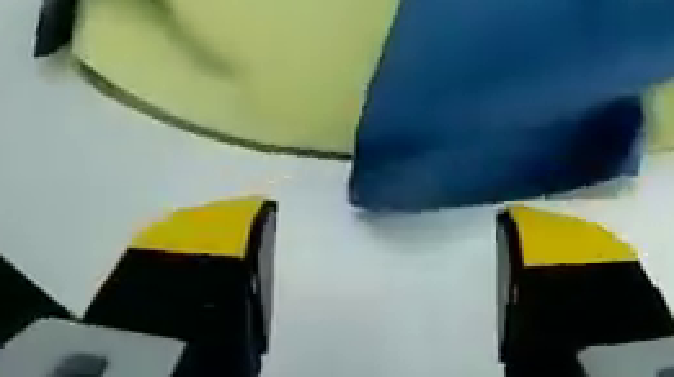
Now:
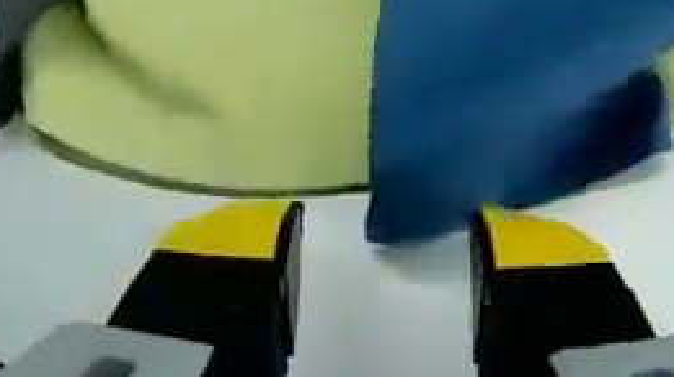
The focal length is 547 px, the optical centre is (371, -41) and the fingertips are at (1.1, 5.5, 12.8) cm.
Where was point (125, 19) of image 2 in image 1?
out of view
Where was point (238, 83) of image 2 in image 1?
[265, 51]
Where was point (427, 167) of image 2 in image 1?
[412, 152]
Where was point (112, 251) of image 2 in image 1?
[132, 186]
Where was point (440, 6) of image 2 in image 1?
[454, 10]
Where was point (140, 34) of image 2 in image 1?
out of view
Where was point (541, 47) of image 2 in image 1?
[533, 65]
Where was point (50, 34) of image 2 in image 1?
out of view
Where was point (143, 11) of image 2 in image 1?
out of view
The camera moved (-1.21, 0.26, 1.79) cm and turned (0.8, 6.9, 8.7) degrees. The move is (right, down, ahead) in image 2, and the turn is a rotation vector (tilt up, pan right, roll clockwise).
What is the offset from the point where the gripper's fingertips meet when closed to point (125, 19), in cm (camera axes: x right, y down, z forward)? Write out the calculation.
In image 1: out of view, so can't triangulate
Depth ≈ 20.1 cm
Right of the camera ≈ -9.8 cm
Down from the camera ≈ 2.4 cm
From the fingertips = (right, down, depth) - fingertips = (-9.8, 2.4, 20.1) - (1.1, 5.5, 12.8) = (-10.9, -3.1, 7.3) cm
Between the fingers? no
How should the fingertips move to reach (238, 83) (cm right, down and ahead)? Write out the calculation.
In image 1: (265, 51)
Lens distortion: too large to triangulate
Depth ≈ 17.6 cm
Right of the camera ≈ -4.4 cm
Down from the camera ≈ 4.2 cm
From the fingertips = (right, down, depth) - fingertips = (-4.4, 4.2, 17.6) - (1.1, 5.5, 12.8) = (-5.5, -1.3, 4.8) cm
Between the fingers? no
